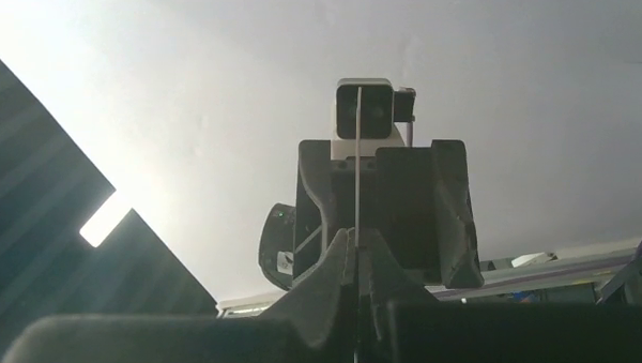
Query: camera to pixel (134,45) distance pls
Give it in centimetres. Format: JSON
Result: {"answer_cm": 70}
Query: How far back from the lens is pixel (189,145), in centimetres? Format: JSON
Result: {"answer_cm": 80}
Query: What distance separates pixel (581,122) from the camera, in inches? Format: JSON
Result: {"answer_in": 23}
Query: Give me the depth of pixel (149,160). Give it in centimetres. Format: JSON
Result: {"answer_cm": 85}
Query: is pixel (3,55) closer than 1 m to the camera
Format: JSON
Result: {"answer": true}
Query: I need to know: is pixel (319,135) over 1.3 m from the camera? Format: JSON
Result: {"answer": false}
